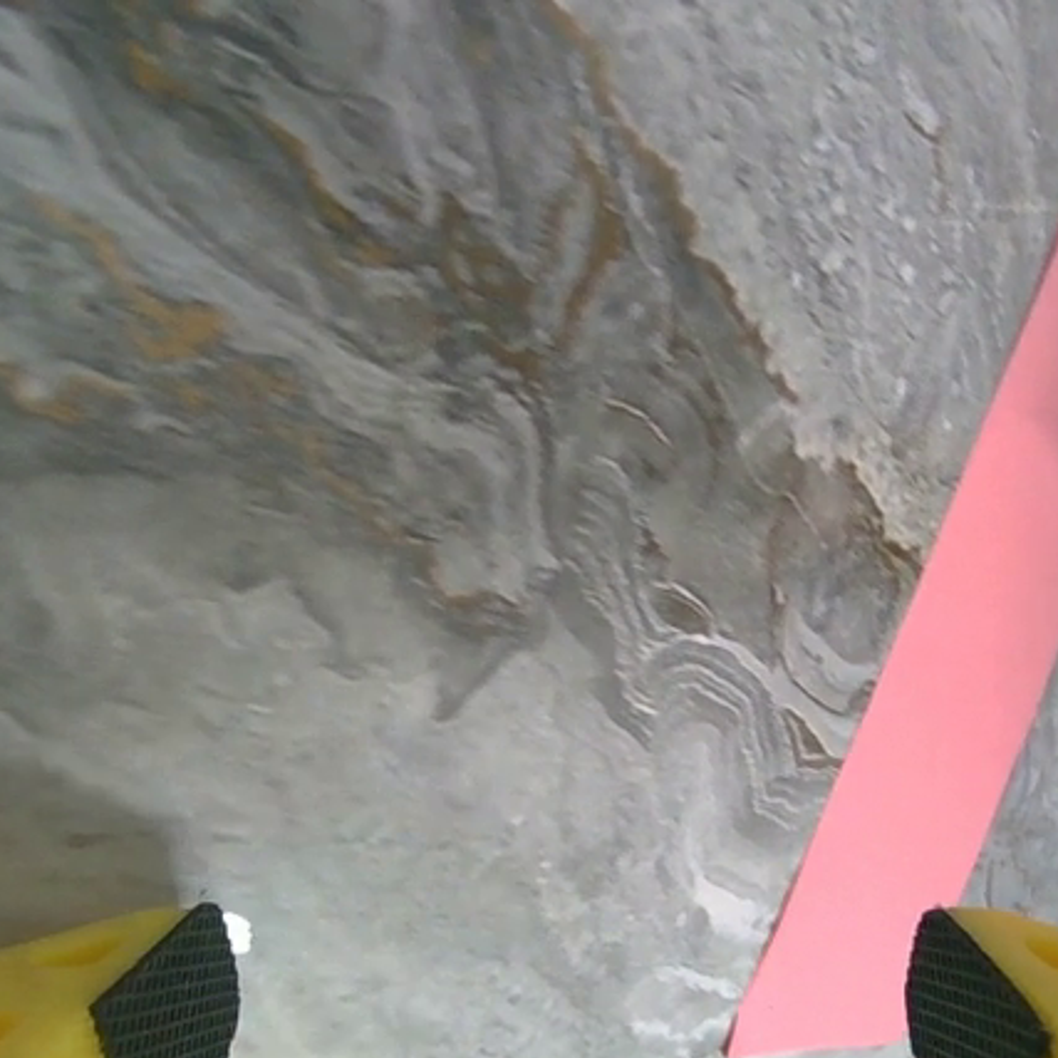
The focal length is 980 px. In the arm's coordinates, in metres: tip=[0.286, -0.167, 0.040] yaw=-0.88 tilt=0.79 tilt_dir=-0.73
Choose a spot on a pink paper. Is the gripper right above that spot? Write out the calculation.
Pink paper: at (900, 836)
Where the gripper would land: (393, 839)
Offset right in the image ≈ 0.135 m
Offset up in the image ≈ -0.062 m
Image right, in the arm's axes = (cos(yaw), sin(yaw)) = (cos(-0.88), sin(-0.88)) = (0.637, -0.771)
Image up, in the arm's axes = (-sin(yaw), cos(yaw)) = (0.771, 0.637)
Move = offset right · image right + offset up · image up = 0.135 · (0.637, -0.771) + (-0.062) · (0.771, 0.637) = (0.038, -0.144) m
Goal = tip + move = (0.286, -0.167) + (0.038, -0.144) = (0.324, -0.311) m
Length of the move = √(0.038² + (-0.144)²) = 0.149 m
Lined up (within 0.02 m)? 0.149 ≥ 0.02, so no
